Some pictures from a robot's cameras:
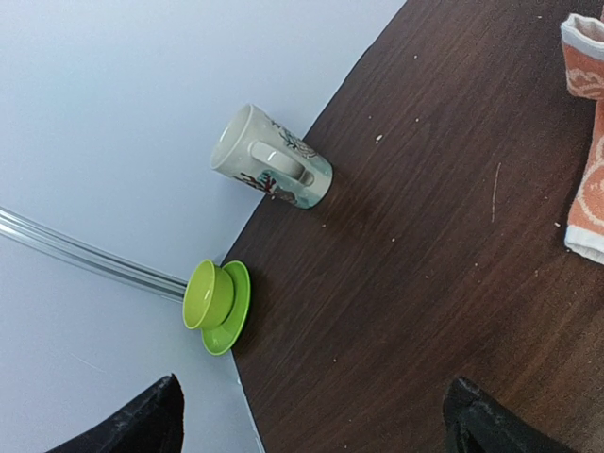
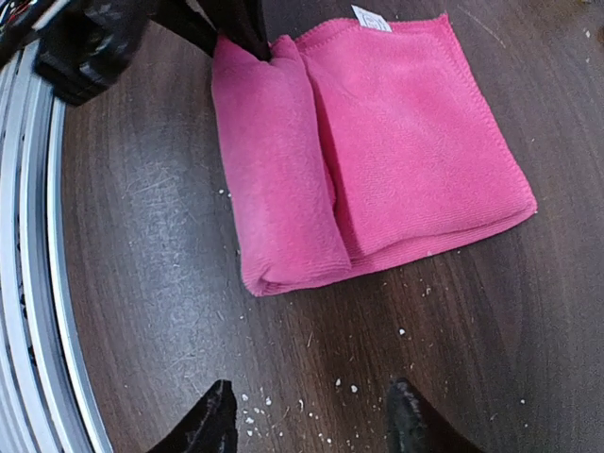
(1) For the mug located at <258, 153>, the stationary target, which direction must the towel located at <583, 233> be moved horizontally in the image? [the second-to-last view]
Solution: left
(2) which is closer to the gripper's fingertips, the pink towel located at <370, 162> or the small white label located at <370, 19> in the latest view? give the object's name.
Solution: the pink towel
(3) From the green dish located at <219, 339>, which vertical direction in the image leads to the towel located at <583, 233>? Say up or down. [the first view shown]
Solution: up
